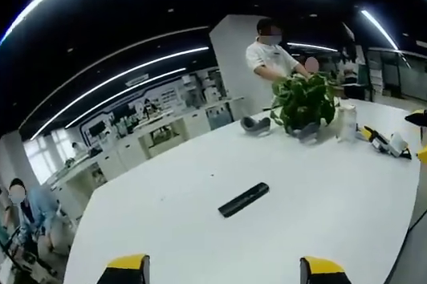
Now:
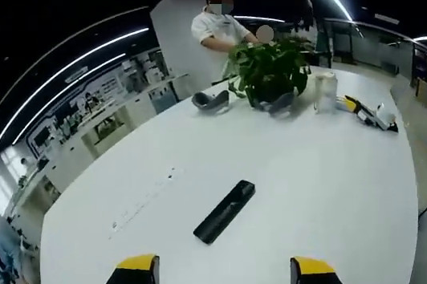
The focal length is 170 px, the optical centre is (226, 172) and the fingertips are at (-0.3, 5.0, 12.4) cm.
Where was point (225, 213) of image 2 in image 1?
[243, 200]
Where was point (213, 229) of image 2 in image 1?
[232, 209]
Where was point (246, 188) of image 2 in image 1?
[262, 188]
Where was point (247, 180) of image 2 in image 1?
[265, 183]
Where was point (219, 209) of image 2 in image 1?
[240, 198]
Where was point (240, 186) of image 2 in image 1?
[258, 186]
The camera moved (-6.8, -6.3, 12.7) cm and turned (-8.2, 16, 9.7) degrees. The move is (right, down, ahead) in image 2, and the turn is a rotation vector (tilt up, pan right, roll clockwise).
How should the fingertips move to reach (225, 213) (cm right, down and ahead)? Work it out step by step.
Match in image 1: (243, 200)
Lens distortion: small
Without the rotation = (243, 200) rotated by (8.2, -16, -9.7) degrees = (198, 176)
Parallax in y = 176 − 213 = -37 px
Pixels from centre = 176 − 172 = 4 px
Depth = (focal length × move down − pixels from centre × move ahead) ÷ parallax = (170 × (-6.3) − 4 × 12.7) ÷ (-37) = (-1071 − 50.8) ÷ (-37) = -1121.8 ÷ (-37) = 30.3 cm
Right of the camera = (x − centre x) × depth ÷ focal length = (225 − 226) × 30.3 ÷ 170 = -0.2 cm
Down from the camera = (y − centre y) × depth ÷ focal length = (213 − 172) × 30.3 ÷ 170 = 7.3 cm
From the fingertips = (right, down, depth) − fingertips = (-0.2, 7.3, 30.3) − (-0.3, 5.0, 12.4) = (0.1, 2.3, 17.9) cm
Is that point where the fingertips would close? no
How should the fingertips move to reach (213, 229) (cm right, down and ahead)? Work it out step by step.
Match in image 1: (232, 209)
Lens distortion: small
Without the rotation = (232, 209) rotated by (8.2, -16, -9.7) degrees = (188, 187)
Parallax in y = 187 − 229 = -42 px
Pixels from centre = 187 − 172 = 15 px
Depth = (focal length × move down − pixels from centre × move ahead) ÷ parallax = (170 × (-6.3) − 15 × 12.7) ÷ (-42) = (-1071 − 190.5) ÷ (-42) = -1261.5 ÷ (-42) = 30.0 cm
Right of the camera ≈ -2.5 cm
Down from the camera ≈ 10.5 cm
From the fingertips = (right, down, depth) − fingertips = (-2.5, 10.5, 30.0) − (-0.3, 5.0, 12.4) = (-2.2, 5.5, 17.6) cm
Is that point where the fingertips would close? no
